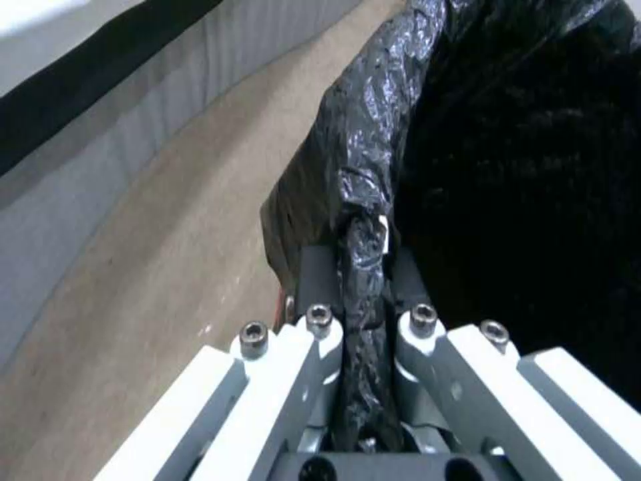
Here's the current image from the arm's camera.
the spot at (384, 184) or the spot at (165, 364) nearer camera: the spot at (384, 184)
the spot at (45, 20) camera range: 21 cm
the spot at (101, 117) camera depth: 41 cm
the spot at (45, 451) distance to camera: 36 cm
